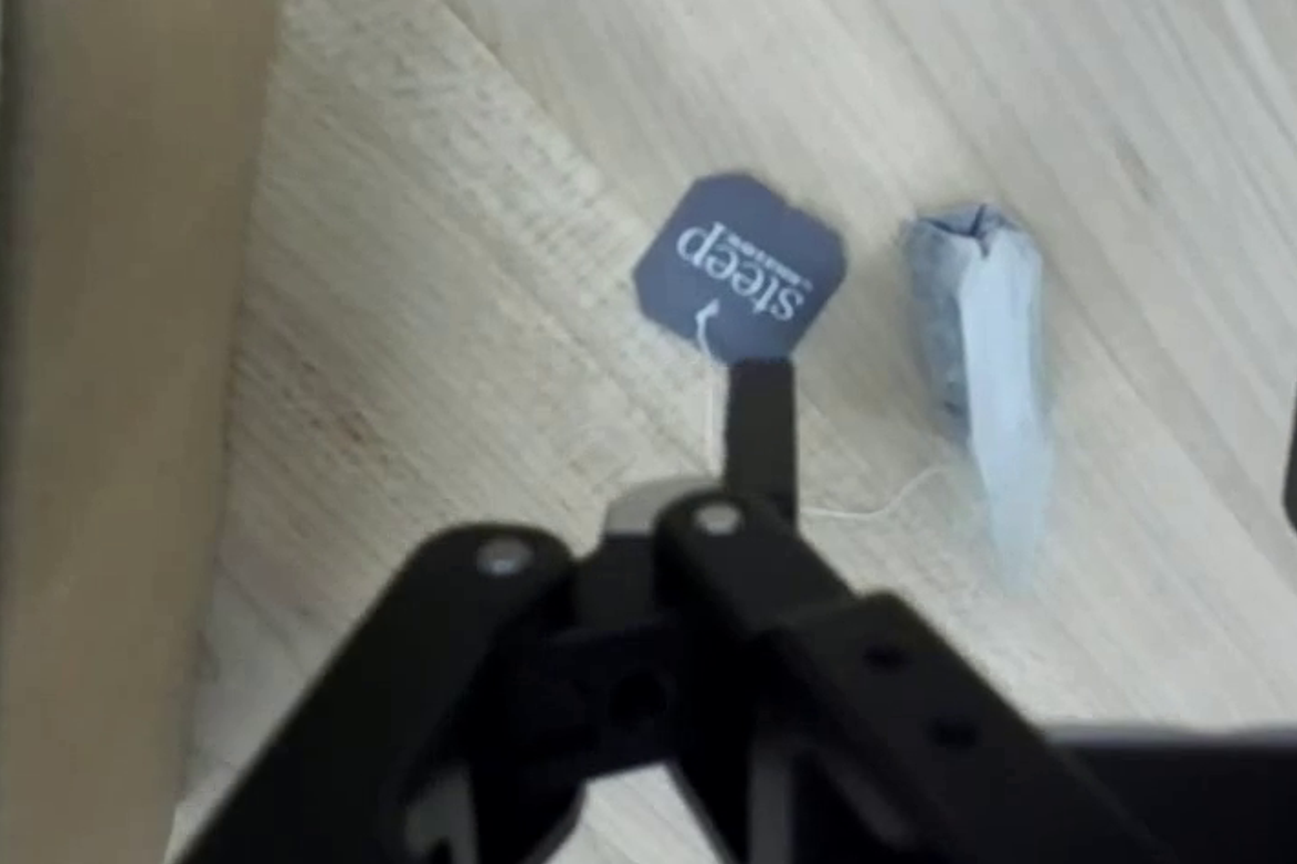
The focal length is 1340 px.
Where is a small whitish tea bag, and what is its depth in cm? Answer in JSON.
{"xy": [992, 351], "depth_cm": 21.1}
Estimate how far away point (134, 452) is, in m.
0.16
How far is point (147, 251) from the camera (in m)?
0.15
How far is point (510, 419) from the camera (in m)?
0.21
